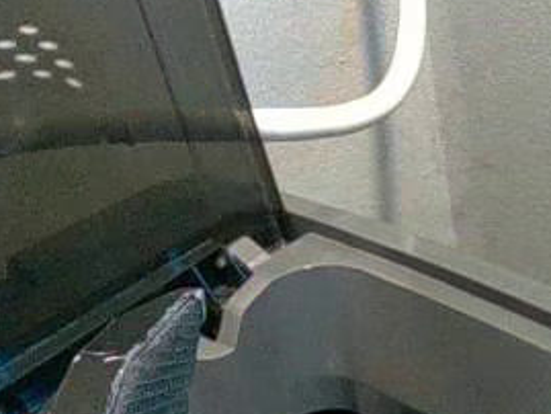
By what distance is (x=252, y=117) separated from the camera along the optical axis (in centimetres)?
41.7

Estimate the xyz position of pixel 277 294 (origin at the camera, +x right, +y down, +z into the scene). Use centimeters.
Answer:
(0.1, 4.2, 40.0)

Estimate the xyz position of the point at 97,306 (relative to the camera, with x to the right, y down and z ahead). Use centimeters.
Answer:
(-8.1, 4.5, 38.0)

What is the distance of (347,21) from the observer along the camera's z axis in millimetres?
677

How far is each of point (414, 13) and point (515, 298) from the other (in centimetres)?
25.4

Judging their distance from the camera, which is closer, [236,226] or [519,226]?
[236,226]

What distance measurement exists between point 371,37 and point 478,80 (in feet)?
0.361

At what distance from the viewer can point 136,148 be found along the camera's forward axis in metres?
0.381

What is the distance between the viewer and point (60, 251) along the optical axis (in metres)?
0.366

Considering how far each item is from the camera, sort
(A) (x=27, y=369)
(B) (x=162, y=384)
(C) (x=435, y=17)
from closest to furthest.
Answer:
1. (B) (x=162, y=384)
2. (A) (x=27, y=369)
3. (C) (x=435, y=17)

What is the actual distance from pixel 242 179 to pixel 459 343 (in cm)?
13.6

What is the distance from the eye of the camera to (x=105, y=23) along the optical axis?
1.176 feet

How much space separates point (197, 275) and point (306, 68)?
12.08 inches

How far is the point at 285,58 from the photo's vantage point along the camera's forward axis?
64.3 centimetres

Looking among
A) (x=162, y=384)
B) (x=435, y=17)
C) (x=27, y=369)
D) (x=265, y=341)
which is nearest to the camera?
(x=162, y=384)

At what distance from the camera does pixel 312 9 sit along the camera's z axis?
0.652m

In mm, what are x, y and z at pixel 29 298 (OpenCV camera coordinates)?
(-106, 39, 361)

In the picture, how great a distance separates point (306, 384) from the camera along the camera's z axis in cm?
42.1

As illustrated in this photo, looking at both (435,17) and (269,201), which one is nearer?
(269,201)

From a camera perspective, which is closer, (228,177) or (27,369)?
(27,369)

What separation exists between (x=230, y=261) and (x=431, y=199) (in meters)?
0.417

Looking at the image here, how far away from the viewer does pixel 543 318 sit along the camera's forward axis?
34.3 centimetres
